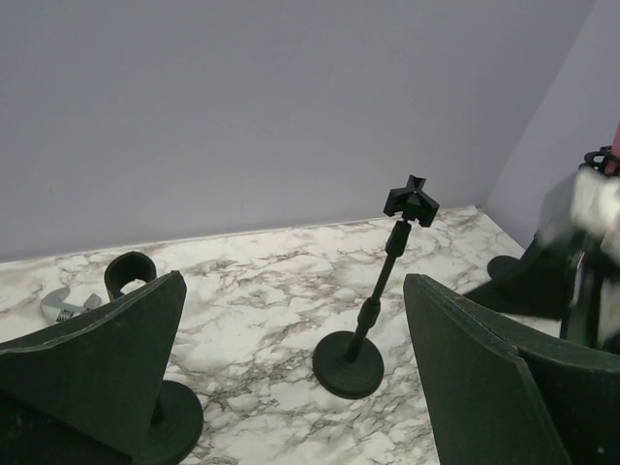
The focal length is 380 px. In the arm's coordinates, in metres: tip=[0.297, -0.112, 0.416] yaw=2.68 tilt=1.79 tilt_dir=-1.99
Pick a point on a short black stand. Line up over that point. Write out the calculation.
Short black stand: pixel (347, 362)
Spot straight below the gripper: below the image
Offset right in the image ≈ 0.123 m
Offset up in the image ≈ 0.226 m
Image right, in the arm's axes = (cos(yaw), sin(yaw)) = (cos(2.68), sin(2.68)) = (-0.895, 0.445)
Image up, in the arm's axes = (-sin(yaw), cos(yaw)) = (-0.445, -0.895)
Move = offset right * image right + offset up * image up = 0.123 * (-0.895, 0.445) + 0.226 * (-0.445, -0.895) = (-0.211, -0.148) m
New position = tip + move = (0.297, -0.112) + (-0.211, -0.148) = (0.086, -0.260) m
Length of the move = sqrt((-0.211)^2 + (-0.148)^2) = 0.258 m
Lined up before the move (within 0.02 m)? 0.258 >= 0.02, so no
